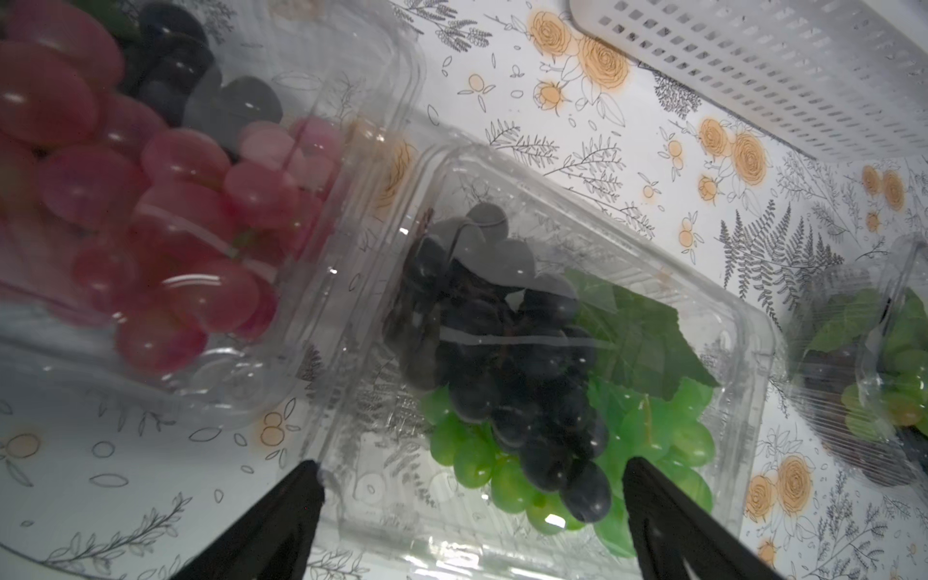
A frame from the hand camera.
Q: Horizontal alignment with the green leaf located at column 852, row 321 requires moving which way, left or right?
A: right
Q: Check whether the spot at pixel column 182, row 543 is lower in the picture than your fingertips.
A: yes
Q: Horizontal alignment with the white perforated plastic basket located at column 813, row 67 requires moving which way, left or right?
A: right
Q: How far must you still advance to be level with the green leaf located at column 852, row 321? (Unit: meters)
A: roughly 0.129m
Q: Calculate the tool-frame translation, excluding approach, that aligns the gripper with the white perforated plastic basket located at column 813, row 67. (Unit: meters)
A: 0.196m right and 0.110m up
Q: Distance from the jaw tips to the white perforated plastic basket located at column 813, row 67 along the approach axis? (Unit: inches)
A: roughly 6.1in
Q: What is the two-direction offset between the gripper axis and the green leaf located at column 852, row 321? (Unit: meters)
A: 0.267m right and 0.033m down
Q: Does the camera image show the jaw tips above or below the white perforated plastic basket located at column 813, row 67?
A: below
